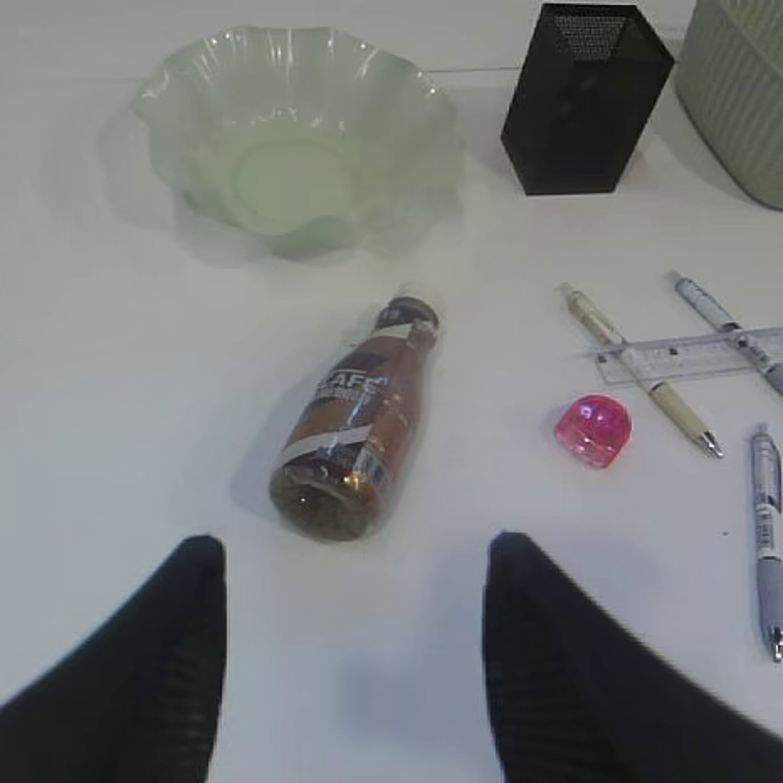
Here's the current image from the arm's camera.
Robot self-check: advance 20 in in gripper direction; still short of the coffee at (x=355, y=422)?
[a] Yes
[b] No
b
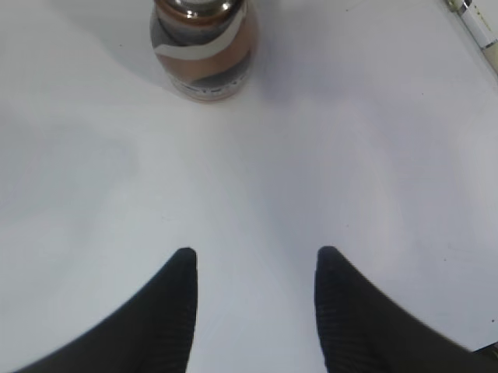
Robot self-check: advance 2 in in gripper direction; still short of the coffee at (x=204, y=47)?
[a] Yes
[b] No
a
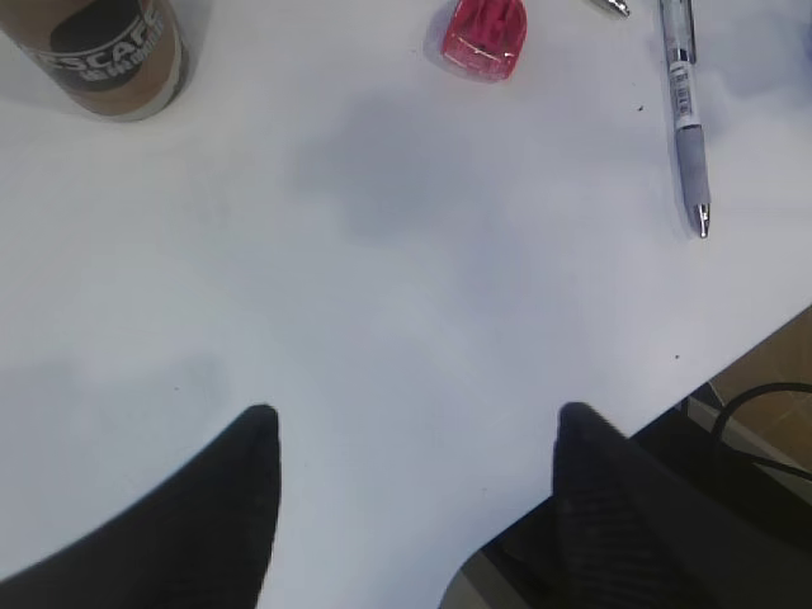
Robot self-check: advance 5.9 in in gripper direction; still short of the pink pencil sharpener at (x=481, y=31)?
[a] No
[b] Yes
b
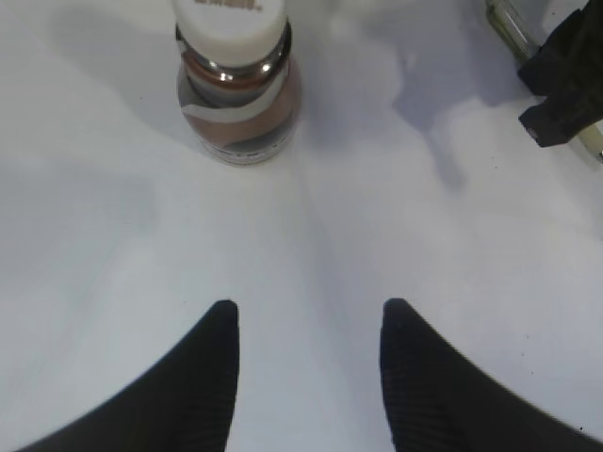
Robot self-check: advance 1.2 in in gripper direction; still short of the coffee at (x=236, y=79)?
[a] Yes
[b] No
a
